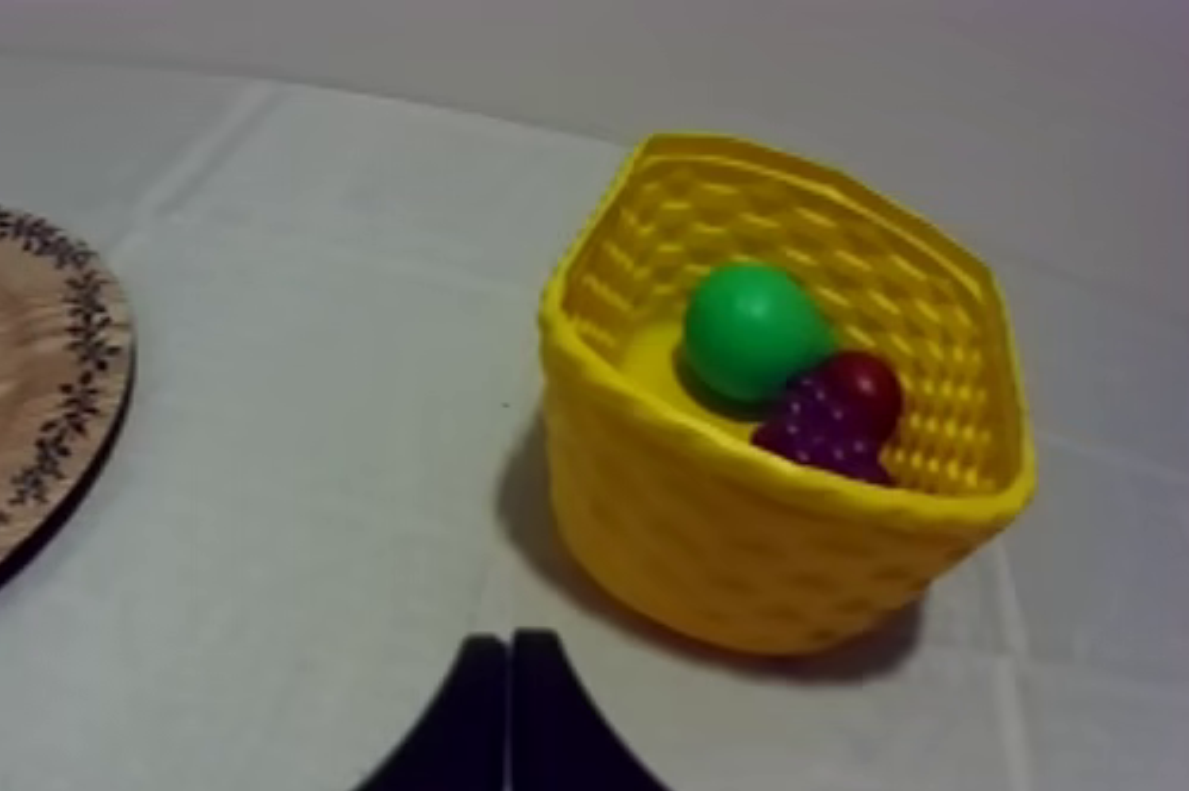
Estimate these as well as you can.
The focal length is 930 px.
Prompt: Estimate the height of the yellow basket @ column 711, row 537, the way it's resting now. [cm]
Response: I'd say 10.7 centimeters.

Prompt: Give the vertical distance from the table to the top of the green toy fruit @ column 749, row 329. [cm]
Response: It reaches 6.0 centimeters.

